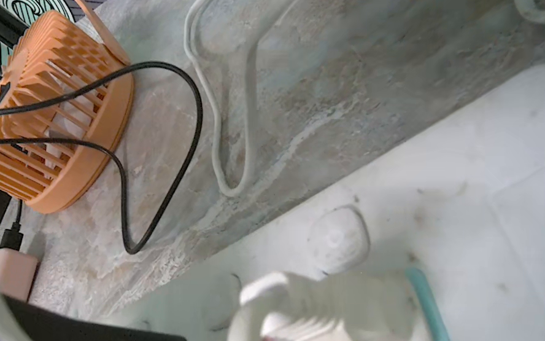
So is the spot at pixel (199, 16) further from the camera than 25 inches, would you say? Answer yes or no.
No
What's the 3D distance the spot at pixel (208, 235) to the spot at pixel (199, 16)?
Approx. 17.8 centimetres
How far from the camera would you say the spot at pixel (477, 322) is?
Approx. 8.9 centimetres
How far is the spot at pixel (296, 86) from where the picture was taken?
Approx. 21.1 centimetres
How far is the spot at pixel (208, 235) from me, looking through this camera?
Approx. 20.0 centimetres
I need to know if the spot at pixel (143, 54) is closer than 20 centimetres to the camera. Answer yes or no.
No
